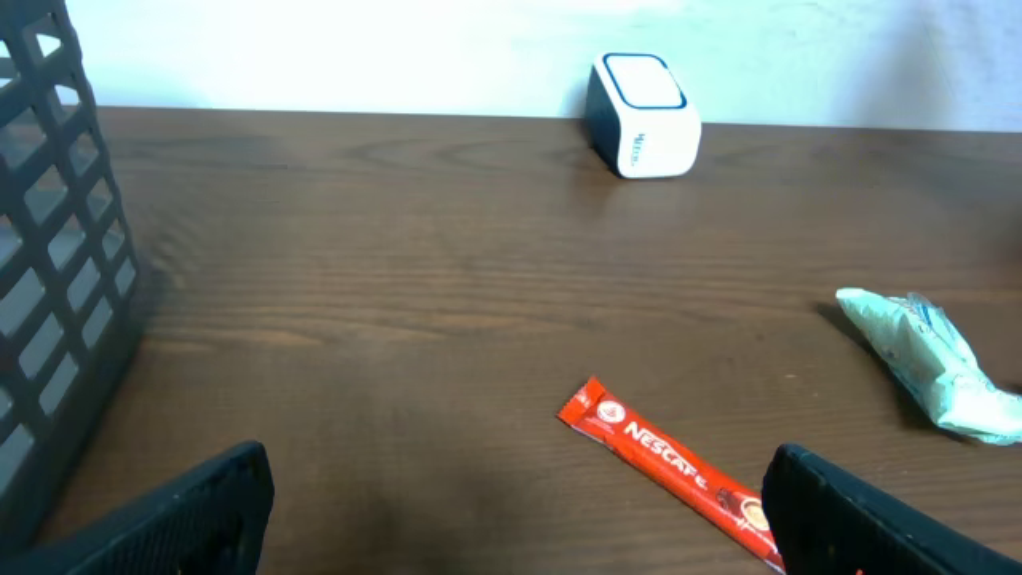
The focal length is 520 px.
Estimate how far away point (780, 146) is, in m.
0.622
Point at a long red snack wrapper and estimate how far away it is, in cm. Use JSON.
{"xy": [598, 416], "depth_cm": 28.1}
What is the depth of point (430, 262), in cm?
38.1
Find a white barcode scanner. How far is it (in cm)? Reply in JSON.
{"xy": [644, 122], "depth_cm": 48.3}
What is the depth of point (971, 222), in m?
0.519
